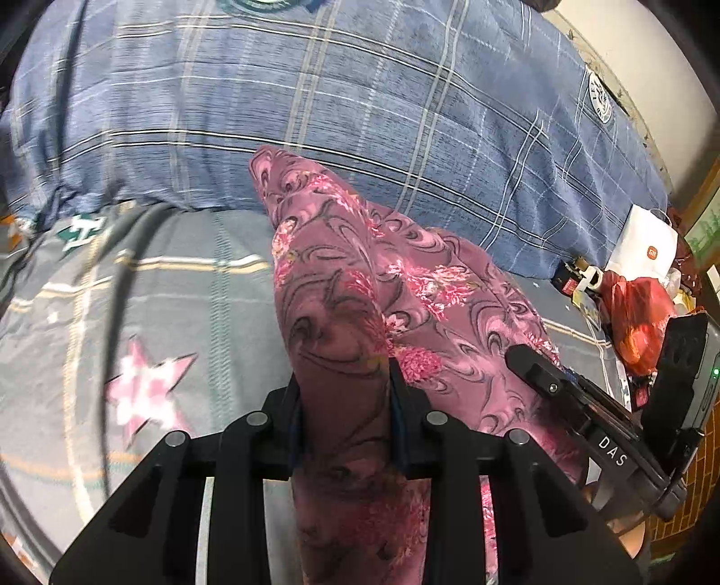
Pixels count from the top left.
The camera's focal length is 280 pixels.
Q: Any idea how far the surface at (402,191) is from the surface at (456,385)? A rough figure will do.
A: Around 11 inches.
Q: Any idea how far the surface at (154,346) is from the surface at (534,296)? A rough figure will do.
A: Around 23 inches.
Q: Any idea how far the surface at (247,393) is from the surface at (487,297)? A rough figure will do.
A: Around 8 inches.
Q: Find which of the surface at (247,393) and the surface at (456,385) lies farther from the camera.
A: The surface at (247,393).
